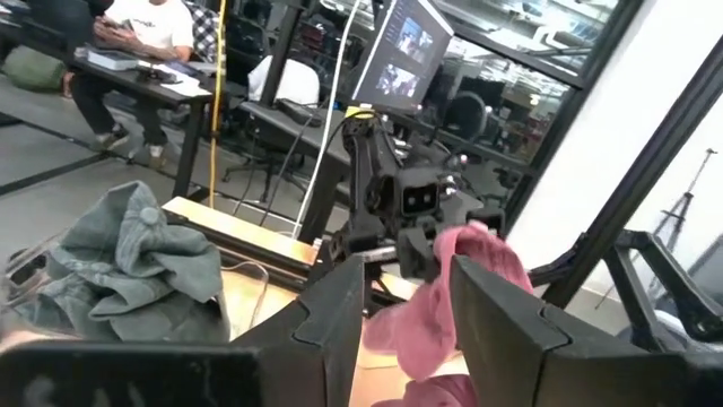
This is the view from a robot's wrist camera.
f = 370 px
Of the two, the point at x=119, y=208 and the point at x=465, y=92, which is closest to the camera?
Closer: the point at x=119, y=208
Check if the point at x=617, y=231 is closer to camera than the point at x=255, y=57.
yes
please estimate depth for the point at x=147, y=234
Somewhere near 13.3 inches.
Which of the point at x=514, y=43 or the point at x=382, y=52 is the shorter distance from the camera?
Looks like the point at x=382, y=52.
